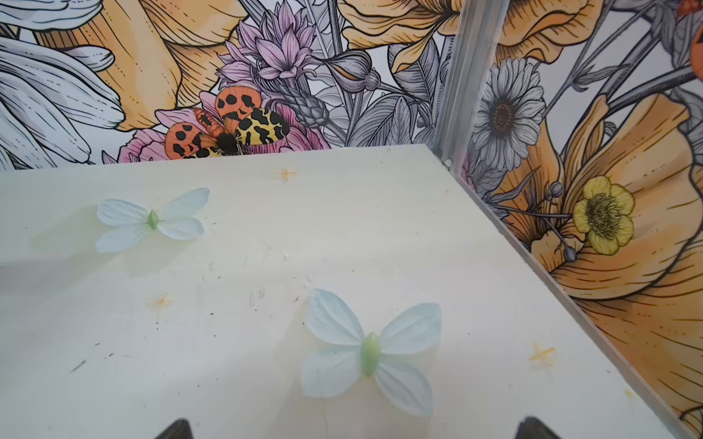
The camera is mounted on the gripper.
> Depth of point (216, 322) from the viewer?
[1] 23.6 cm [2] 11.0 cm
[1] 23.6 cm
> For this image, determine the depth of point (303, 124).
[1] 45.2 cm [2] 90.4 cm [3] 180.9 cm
[1] 45.2 cm
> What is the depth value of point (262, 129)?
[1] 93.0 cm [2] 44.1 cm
[2] 44.1 cm
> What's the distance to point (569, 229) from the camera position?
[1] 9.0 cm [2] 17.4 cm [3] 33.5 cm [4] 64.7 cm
[3] 33.5 cm
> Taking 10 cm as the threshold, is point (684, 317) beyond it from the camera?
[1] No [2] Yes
[2] Yes
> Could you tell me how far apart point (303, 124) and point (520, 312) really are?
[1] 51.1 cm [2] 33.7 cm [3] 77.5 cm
[2] 33.7 cm
